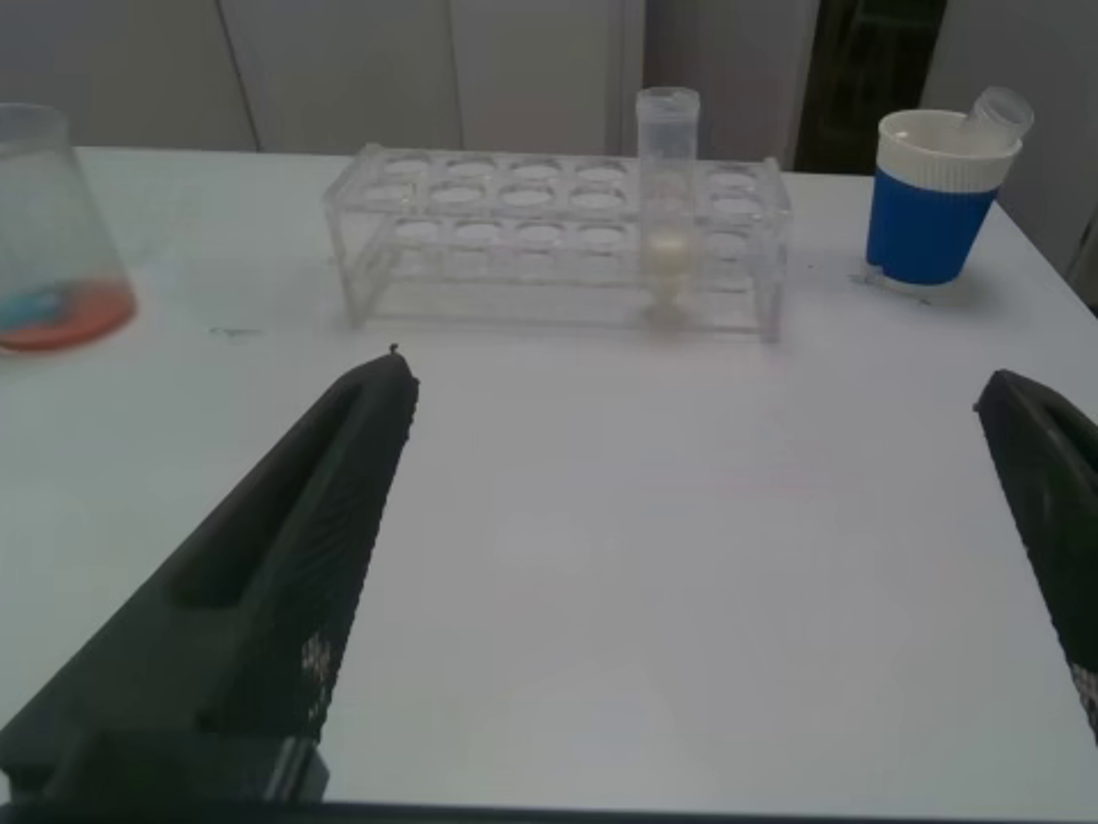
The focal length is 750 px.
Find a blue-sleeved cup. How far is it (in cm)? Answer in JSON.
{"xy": [943, 161], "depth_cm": 39.6}
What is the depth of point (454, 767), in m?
0.230
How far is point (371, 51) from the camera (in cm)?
127.2
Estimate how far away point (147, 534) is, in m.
0.296
